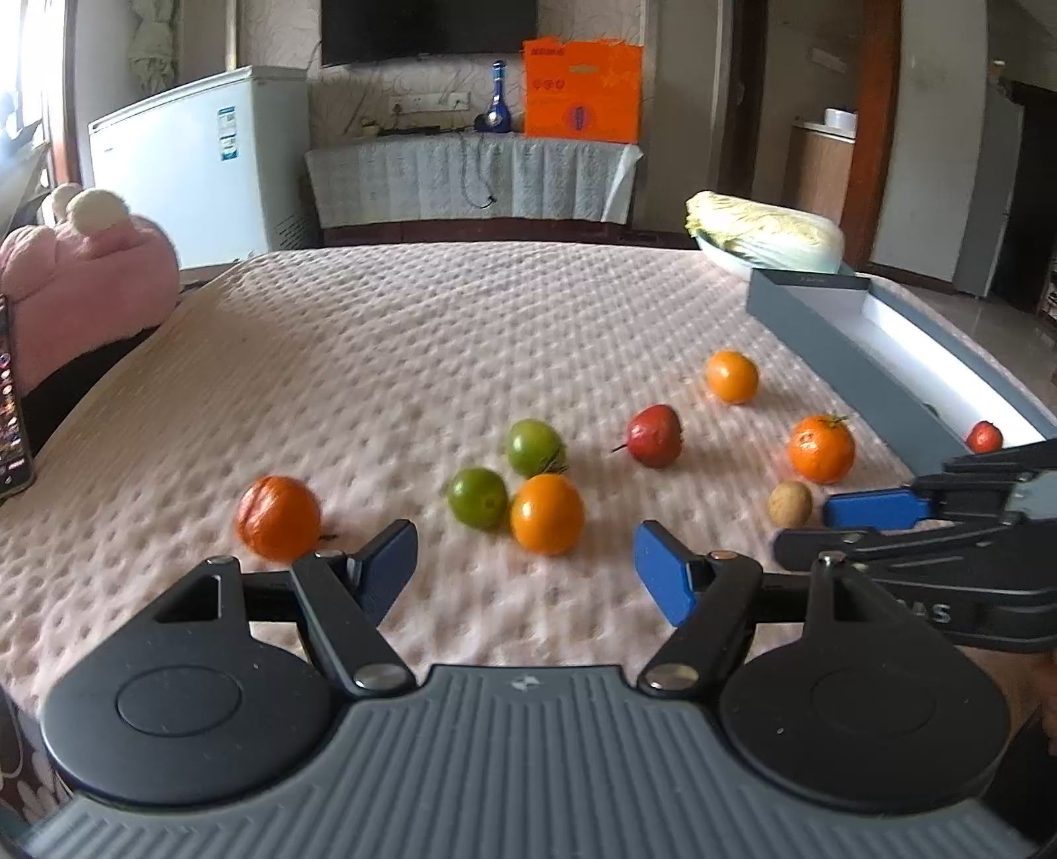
(1) Toward which side of the frame must the pink quilted bedcover at <422, 330> be moved to get to the red fruit at <654, 436>? Say left or right.
Solution: right
(2) Pretend the robot grabs the green fruit at <477, 498> and brings it to the small brown fruit at <791, 503>. Does the gripper carry it left or right in the frame?
Solution: right
(3) Determine if the small brown fruit at <791, 503> sits right or left of the orange at <547, 513> in the picture.
Solution: right
